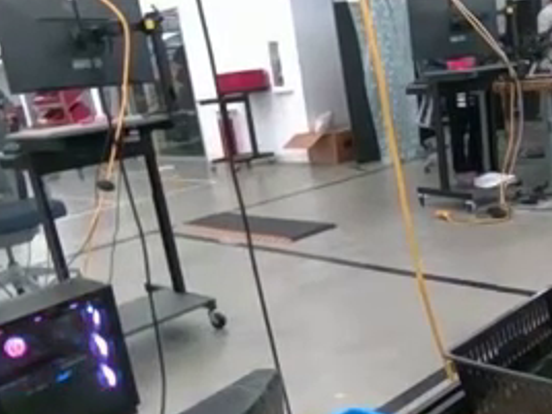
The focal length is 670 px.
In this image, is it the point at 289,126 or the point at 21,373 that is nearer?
the point at 21,373

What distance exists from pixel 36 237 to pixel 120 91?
837 mm

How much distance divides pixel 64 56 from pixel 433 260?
1691 millimetres

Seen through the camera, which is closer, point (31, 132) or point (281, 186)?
point (31, 132)

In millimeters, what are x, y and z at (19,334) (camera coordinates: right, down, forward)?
(-722, 373, 2050)

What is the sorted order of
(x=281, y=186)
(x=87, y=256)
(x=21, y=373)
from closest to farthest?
(x=21, y=373) → (x=87, y=256) → (x=281, y=186)

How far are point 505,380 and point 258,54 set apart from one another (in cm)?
526.6

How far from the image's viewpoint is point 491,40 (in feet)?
12.289

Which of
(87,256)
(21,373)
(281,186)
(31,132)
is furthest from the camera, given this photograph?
(281,186)

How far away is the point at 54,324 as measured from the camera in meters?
2.108

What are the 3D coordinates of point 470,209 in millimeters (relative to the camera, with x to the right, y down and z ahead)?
(1127, 6, 3761)

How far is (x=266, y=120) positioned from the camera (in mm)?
5598

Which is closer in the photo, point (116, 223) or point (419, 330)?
point (419, 330)

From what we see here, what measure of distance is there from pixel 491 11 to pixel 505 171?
3.083 feet

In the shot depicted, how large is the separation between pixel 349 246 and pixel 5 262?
1558 millimetres

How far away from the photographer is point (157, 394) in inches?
88.68

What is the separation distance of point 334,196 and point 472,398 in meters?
4.136

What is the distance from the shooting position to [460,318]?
2.336 metres

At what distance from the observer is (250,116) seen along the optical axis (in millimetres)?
5683

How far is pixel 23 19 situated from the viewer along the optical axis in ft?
7.334

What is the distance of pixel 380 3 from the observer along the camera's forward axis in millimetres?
4217

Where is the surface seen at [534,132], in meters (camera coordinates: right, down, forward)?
(1.529, -0.449, 3.813)

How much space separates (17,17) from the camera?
222.7 centimetres
